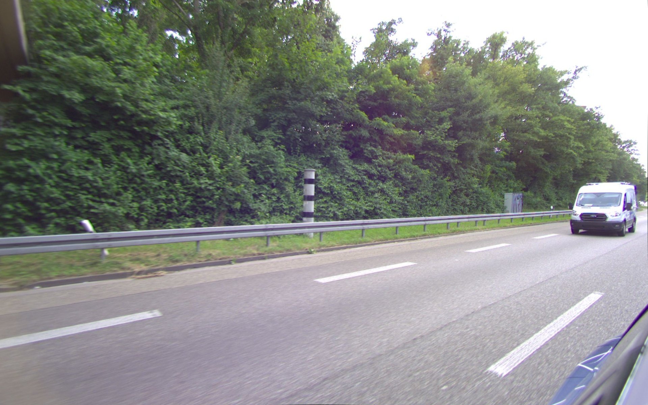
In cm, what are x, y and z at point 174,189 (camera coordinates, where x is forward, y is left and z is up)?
(1035, 449, 27)

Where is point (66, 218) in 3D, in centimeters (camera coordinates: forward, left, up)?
(836, 632, -48)

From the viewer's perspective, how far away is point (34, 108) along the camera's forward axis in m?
8.67

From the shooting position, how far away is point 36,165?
804 centimetres

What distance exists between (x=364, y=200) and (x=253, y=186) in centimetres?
564

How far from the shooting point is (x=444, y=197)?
20.6m

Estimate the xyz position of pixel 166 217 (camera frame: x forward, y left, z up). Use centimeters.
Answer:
(1039, 475, -55)

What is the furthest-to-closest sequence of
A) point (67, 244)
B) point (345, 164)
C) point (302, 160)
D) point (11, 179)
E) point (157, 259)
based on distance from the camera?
point (345, 164) > point (302, 160) > point (11, 179) > point (157, 259) > point (67, 244)

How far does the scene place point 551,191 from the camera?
3668 centimetres

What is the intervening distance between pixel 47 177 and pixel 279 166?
764 cm

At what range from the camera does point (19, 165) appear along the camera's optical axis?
8.16 meters

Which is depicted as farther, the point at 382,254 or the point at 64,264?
the point at 382,254

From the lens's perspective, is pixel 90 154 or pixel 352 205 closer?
pixel 90 154

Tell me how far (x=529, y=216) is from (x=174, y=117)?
83.0ft

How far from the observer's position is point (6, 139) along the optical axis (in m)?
8.16

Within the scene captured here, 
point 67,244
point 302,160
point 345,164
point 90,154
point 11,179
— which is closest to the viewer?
point 67,244

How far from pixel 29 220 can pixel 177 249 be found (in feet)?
12.1

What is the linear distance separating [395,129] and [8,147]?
14838 millimetres

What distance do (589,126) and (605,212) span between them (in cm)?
2822

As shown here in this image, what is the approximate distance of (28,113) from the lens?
8542mm

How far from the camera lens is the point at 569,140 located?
28883 mm

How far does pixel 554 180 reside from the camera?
1546 inches

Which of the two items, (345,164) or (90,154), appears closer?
(90,154)
